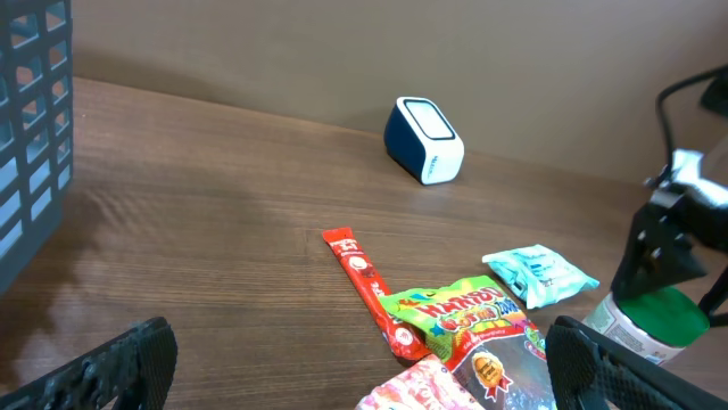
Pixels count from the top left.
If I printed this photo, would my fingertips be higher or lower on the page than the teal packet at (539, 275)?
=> In the photo, the fingertips appear lower than the teal packet at (539, 275).
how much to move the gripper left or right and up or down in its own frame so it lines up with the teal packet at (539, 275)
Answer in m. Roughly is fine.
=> The in-plane displacement from the gripper axis to the teal packet at (539, 275) amounts to 0.19 metres to the right and 0.17 metres down.
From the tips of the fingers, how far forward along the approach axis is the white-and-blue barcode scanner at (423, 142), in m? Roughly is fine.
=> About 0.43 metres, forward only.
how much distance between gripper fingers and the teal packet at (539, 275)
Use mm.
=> 356 millimetres.
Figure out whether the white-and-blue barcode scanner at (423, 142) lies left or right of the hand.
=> I'd say right.
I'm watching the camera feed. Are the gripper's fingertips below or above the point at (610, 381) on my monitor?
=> The gripper's fingertips appear above the point at (610, 381) in the image.
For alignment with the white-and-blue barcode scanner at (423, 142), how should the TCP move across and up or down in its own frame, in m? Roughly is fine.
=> Move the gripper 0.08 metres to the right and 0.08 metres down.
